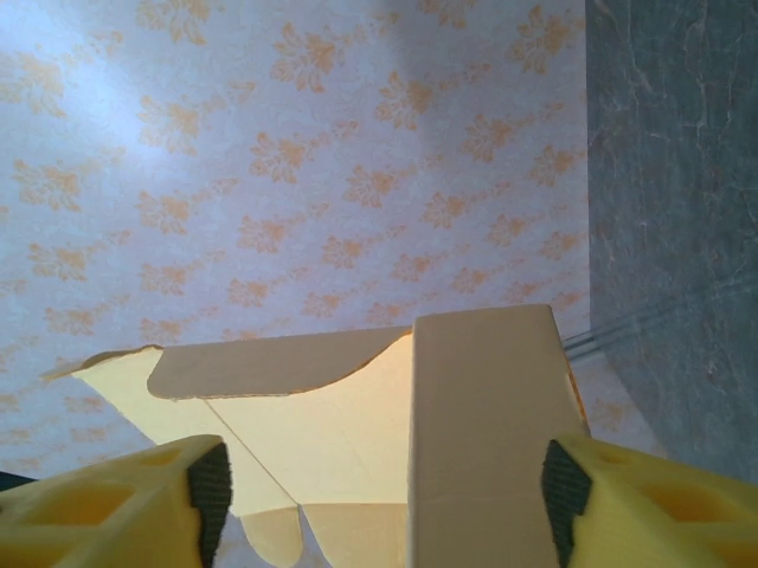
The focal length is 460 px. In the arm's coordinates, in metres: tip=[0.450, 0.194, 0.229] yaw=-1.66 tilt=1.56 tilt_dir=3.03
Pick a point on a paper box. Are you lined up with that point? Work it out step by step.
Paper box: pixel (396, 426)
Spot straight below the gripper: right of the image
Error right in the image ≈ 0.064 m (measured in the arm's xy plane; from this camera angle, the point appears left of the landing spot)
Error up in the image ≈ -0.083 m
Image right, in the arm's axes = (cos(yaw), sin(yaw)) = (cos(-1.66), sin(-1.66)) = (-0.089, -0.996)
Image up, in the arm's axes = (-sin(yaw), cos(yaw)) = (0.996, -0.089)
Move = error right * image right + error up * image up = 0.064 * (-0.089, -0.996) + (-0.083) * (0.996, -0.089) = (-0.088, -0.056) m
Target = tip + move = (0.450, 0.194) + (-0.088, -0.056) = (0.362, 0.138) m
Distance to move = sqrt((-0.088)^2 + (-0.056)^2) = 0.104 m
Lined up (within 0.02 m)? 0.104 >= 0.02, so no
